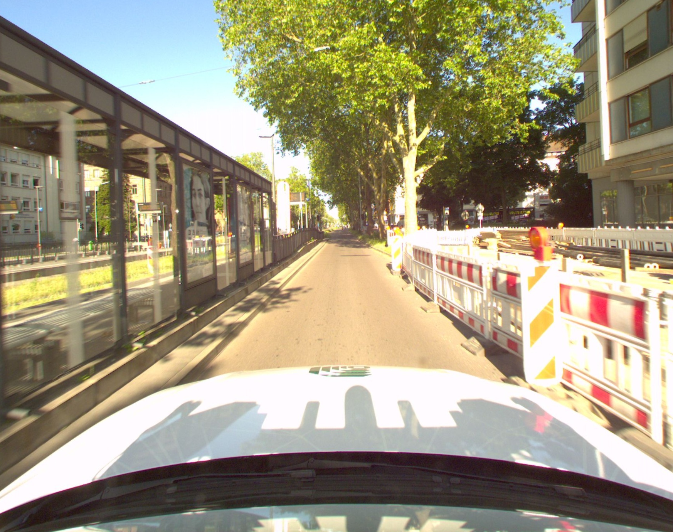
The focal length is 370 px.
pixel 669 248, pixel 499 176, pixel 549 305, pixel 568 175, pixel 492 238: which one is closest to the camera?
pixel 549 305

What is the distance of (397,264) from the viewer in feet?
40.2

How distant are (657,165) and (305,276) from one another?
13.8 meters

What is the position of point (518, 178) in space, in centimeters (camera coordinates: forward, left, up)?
(3535, -1751, 832)

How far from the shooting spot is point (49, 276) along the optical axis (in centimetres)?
787

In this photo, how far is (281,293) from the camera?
877 centimetres

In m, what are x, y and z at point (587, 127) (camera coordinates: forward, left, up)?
(21.19, -14.72, 8.04)

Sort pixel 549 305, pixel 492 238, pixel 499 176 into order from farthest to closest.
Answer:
pixel 499 176
pixel 492 238
pixel 549 305

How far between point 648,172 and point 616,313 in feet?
51.1

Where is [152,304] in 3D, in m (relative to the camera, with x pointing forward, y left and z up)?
(4.97, 2.41, -0.49)

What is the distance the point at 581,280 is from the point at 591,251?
5.11m

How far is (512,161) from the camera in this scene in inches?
1364

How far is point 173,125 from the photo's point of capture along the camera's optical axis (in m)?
5.50

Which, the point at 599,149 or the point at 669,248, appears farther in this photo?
the point at 599,149

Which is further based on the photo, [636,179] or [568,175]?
[568,175]

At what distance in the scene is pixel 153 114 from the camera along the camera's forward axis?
436 centimetres

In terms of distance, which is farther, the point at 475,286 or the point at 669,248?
the point at 669,248

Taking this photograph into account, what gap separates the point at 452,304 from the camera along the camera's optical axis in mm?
5989

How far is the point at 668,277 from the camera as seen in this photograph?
9.97m

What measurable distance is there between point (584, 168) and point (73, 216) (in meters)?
23.0

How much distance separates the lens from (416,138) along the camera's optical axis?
658 inches

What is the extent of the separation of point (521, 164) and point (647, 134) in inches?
828

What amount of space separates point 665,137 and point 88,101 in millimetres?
17563
